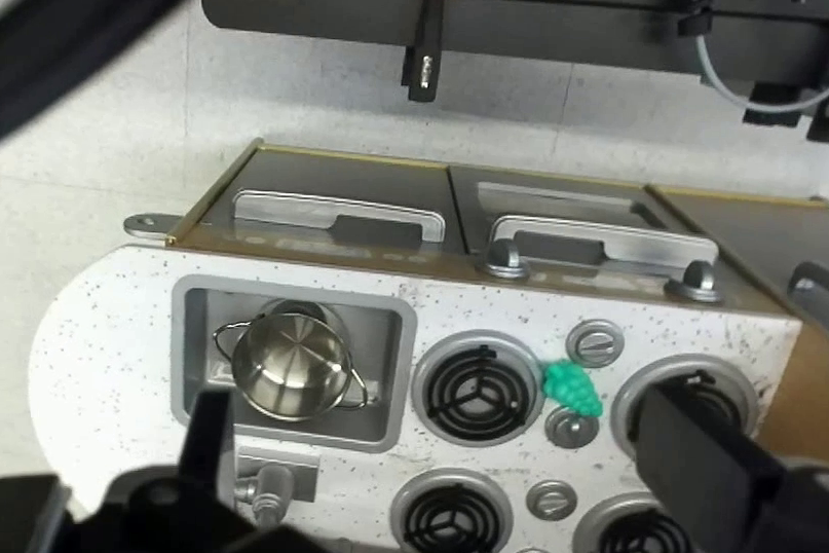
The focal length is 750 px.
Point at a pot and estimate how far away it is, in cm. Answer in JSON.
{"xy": [292, 365], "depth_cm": 83.7}
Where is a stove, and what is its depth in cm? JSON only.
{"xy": [515, 464], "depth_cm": 81.7}
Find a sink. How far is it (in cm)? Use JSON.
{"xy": [378, 324], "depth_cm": 80.3}
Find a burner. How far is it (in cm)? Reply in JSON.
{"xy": [479, 395], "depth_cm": 78.1}
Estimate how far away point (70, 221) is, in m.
1.425
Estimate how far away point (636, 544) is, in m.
0.817
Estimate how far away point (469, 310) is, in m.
0.754
